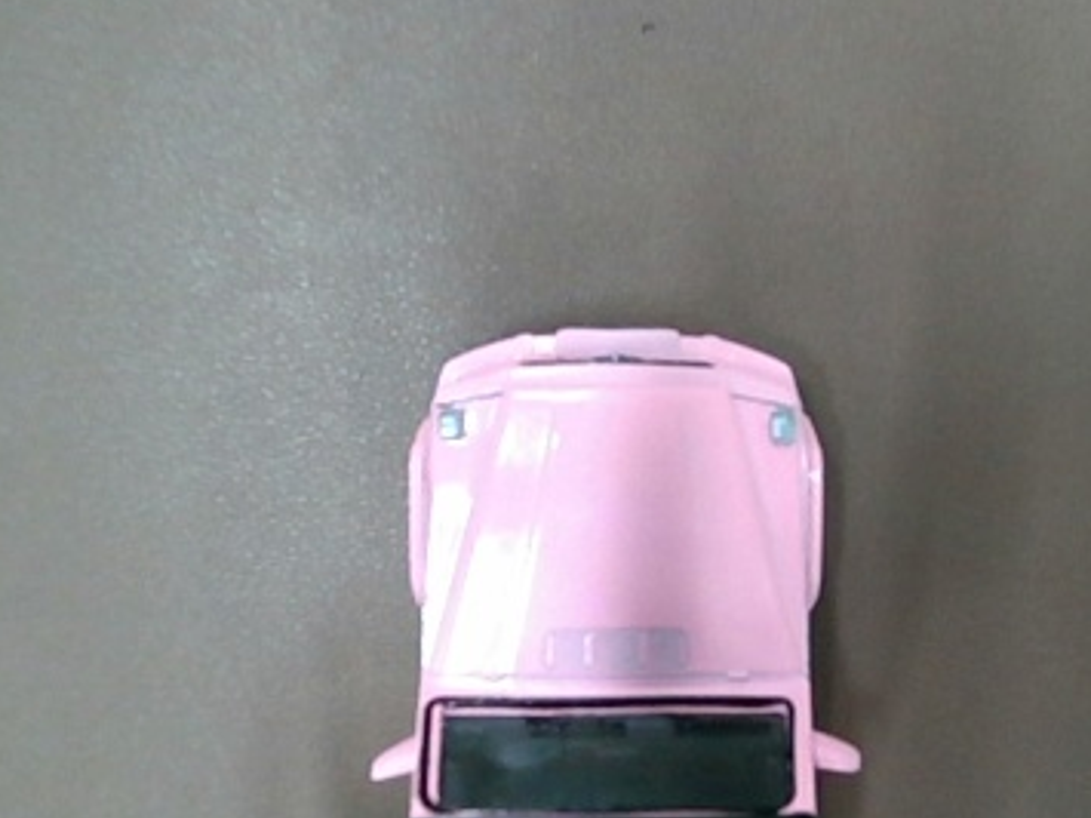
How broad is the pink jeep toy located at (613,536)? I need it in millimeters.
47 millimeters.

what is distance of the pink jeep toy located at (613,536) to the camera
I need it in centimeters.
13.2 centimeters.

